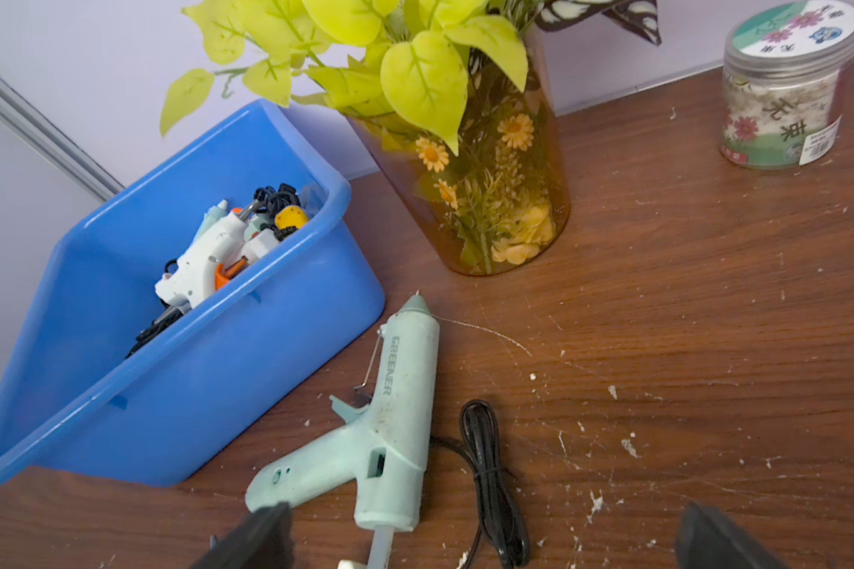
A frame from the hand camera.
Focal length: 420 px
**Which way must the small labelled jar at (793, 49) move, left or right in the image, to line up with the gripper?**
left

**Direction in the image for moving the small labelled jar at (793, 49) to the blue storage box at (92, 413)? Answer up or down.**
down

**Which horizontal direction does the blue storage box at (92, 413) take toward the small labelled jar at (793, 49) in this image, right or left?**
right

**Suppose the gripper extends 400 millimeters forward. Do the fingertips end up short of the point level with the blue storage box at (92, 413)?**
no

